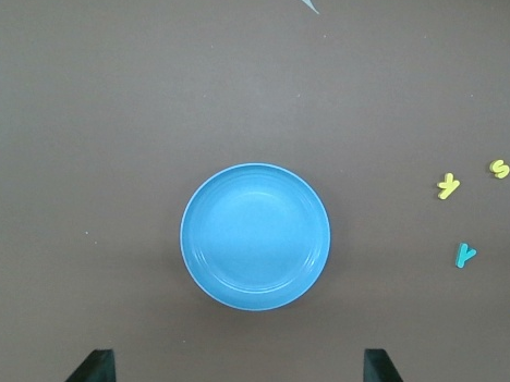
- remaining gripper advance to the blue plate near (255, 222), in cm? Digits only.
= 40.9
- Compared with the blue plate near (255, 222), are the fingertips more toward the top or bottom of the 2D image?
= bottom
